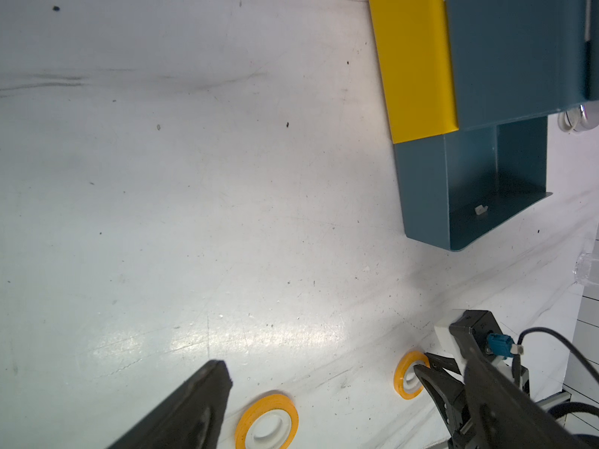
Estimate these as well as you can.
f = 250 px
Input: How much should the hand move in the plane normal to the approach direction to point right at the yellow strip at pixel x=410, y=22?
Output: Move the gripper 5.7 centimetres to the right and 13.1 centimetres up.
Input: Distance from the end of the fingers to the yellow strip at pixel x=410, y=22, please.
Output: The gap is 22.7 centimetres.
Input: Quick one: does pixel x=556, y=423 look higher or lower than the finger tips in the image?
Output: In the image, pixel x=556, y=423 appears lower than the finger tips.
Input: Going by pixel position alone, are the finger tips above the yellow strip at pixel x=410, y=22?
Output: No.
